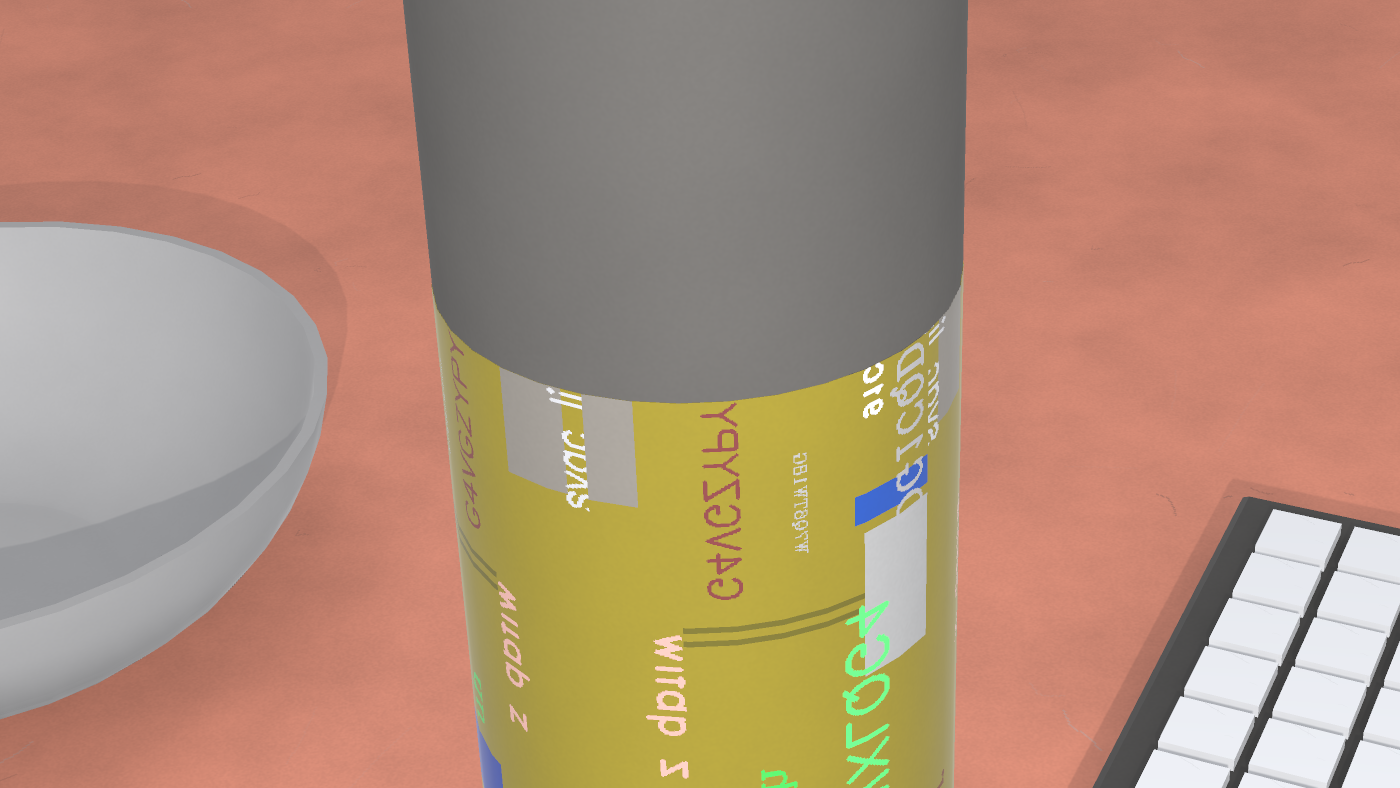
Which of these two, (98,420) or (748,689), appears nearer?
(748,689)

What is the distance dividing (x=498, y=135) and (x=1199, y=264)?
401 mm

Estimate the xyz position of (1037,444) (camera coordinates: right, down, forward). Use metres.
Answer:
(0.086, 0.013, 0.670)

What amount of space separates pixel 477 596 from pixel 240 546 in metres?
0.132

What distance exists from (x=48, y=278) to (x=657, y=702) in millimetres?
307

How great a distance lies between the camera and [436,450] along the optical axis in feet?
2.224

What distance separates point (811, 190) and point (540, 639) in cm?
9.6

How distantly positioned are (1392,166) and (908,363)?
0.427 meters

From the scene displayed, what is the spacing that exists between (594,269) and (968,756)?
214mm

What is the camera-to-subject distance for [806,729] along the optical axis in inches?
17.12

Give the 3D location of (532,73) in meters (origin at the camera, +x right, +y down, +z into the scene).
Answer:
(-0.024, -0.046, 0.376)

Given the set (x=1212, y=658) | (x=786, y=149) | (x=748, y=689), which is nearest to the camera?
(x=786, y=149)

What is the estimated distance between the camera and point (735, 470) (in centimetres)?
40.5

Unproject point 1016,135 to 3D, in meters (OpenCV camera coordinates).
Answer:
(0.099, -0.081, 0.822)

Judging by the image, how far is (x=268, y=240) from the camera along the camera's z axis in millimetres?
780

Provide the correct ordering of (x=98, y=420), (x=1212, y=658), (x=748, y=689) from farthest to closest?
(x=98, y=420) > (x=1212, y=658) > (x=748, y=689)

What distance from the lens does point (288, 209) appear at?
2.615 feet

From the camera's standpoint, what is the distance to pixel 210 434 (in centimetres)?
65.3

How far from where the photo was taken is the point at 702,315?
39.0cm

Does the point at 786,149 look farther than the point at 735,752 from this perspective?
No

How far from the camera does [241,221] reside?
791 millimetres

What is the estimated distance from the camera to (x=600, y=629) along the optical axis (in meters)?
0.425

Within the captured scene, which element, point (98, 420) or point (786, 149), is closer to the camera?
point (786, 149)
